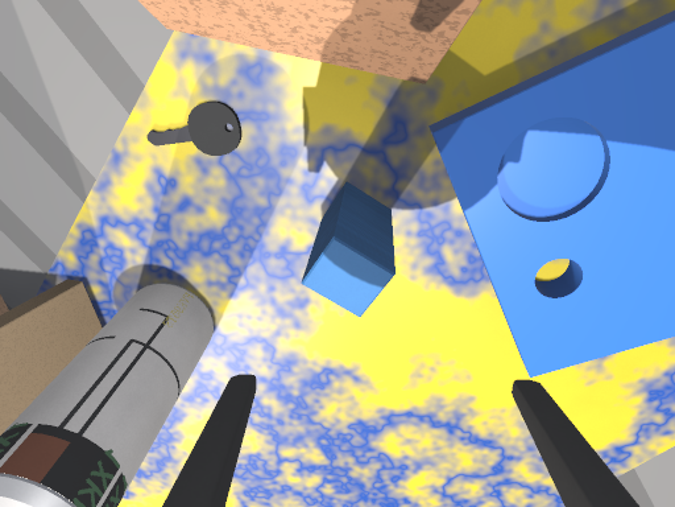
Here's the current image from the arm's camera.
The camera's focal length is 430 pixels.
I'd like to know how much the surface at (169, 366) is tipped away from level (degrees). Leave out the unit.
90
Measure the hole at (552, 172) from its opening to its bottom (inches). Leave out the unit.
0.2
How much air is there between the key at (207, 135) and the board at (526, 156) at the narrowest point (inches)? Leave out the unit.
3.6
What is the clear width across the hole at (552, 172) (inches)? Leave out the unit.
1.9
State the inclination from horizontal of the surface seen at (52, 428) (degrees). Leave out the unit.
90
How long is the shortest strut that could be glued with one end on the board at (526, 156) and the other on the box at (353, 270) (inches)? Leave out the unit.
1.3
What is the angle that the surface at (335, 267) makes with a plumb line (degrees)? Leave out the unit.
90
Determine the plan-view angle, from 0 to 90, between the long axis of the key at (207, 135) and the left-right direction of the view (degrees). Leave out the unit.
8
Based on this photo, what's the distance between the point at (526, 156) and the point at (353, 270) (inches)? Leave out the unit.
3.9
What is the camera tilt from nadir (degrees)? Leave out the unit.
27
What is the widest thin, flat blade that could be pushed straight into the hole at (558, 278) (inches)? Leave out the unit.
0.9
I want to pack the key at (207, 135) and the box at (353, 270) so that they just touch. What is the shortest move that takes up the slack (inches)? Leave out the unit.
2.2
